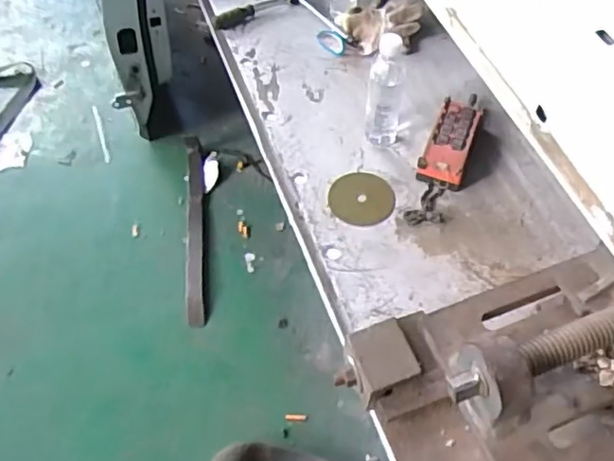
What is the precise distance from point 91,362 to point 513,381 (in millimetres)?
1179

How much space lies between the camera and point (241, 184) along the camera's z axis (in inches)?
66.22

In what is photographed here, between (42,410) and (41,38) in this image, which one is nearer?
(42,410)

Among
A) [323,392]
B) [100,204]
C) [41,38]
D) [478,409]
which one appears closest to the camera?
[478,409]

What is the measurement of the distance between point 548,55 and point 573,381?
28.6cm

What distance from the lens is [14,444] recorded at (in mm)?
1360

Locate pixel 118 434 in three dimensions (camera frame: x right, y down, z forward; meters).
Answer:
(-0.387, 0.422, 1.314)

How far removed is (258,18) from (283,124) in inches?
12.54

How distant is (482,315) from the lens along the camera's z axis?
0.561 metres

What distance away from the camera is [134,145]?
5.925ft

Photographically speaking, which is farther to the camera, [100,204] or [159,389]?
[100,204]

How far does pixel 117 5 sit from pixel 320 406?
104.7 centimetres

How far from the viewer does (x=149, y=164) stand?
1753mm

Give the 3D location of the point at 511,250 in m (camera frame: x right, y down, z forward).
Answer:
(0.307, 0.030, 0.892)

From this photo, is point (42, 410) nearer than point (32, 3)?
Yes

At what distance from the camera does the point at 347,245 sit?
2.970ft

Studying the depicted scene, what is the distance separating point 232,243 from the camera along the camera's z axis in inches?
61.80

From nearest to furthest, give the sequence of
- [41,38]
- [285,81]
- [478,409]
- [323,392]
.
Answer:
[478,409]
[285,81]
[323,392]
[41,38]

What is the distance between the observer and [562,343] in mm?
488

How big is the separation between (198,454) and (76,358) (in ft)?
1.286

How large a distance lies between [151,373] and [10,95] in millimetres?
1168

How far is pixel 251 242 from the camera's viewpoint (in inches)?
62.23

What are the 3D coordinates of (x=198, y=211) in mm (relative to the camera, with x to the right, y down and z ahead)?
(-286, -52, 1634)
